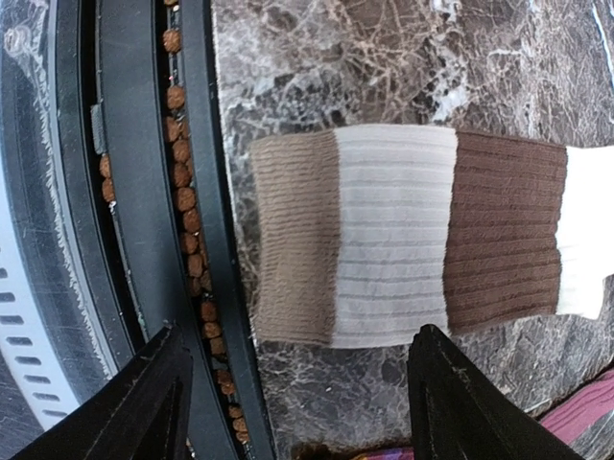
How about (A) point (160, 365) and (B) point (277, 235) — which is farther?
(B) point (277, 235)

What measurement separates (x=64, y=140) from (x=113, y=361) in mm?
88

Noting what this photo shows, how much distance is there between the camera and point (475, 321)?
4.70 inches

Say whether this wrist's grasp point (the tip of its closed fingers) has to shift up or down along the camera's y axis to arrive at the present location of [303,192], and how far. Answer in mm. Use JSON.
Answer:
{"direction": "up", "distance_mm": 43}

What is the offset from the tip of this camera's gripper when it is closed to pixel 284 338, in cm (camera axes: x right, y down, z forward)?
(-0.6, 1.1, 3.9)

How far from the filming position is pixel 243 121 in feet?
0.330

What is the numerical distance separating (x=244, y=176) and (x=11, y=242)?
0.099 meters

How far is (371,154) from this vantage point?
10.7cm

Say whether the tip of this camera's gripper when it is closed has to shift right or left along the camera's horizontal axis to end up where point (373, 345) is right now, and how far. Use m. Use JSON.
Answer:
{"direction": "right", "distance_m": 0.029}

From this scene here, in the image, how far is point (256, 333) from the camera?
11.9 cm

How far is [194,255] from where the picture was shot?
0.114 meters

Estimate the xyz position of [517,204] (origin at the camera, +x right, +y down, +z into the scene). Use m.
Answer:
(0.091, -0.011, 0.115)

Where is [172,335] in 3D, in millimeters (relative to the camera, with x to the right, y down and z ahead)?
(-30, 25, 73)

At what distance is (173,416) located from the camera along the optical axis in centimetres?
6.8

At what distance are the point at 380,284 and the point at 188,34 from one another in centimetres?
11.1

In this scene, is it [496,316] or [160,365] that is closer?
[160,365]

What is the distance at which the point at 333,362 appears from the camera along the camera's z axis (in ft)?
0.413

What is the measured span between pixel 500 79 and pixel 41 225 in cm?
18.5

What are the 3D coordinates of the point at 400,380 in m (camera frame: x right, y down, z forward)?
(0.046, 0.067, 0.132)

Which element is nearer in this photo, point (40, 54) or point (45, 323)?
point (40, 54)

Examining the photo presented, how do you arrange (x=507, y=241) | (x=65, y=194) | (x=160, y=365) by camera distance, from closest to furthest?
(x=160, y=365)
(x=65, y=194)
(x=507, y=241)

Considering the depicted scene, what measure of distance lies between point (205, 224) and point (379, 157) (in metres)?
0.063

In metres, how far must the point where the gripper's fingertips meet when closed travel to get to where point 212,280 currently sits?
0.046

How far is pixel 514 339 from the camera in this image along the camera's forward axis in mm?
136

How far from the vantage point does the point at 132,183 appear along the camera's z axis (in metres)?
0.101

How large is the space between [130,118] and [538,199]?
0.163 metres

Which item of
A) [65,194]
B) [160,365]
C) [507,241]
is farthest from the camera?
[507,241]
